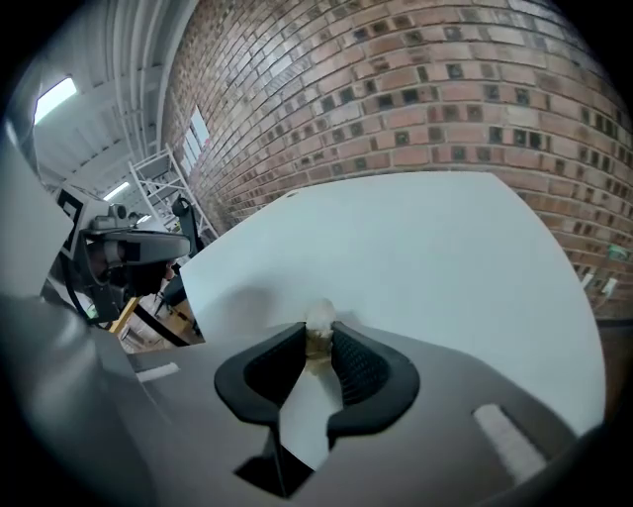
Report the point-to-point distance between the table located at 425,248 and the spot at pixel 306,221. In inches, please. Answer: 9.6 inches
Looking at this photo, would you say the spot at pixel 375,209 is nearer to the camera than the table located at 425,248? (yes/no) Answer: no
Depth check: is the spot at pixel 306,221 in front of the spot at pixel 223,196 from the camera's point of view? (yes/no) Answer: yes
Along the viewing direction, how far away is the spot at pixel 258,185? In inches, please. Answer: 34.3 inches
From where the camera stands, is the spot at pixel 365,296 or the spot at pixel 200,233 closer? Answer: the spot at pixel 365,296
Estimate how far from the lens the spot at pixel 342,206 is. In inches, please. Answer: 13.1 inches
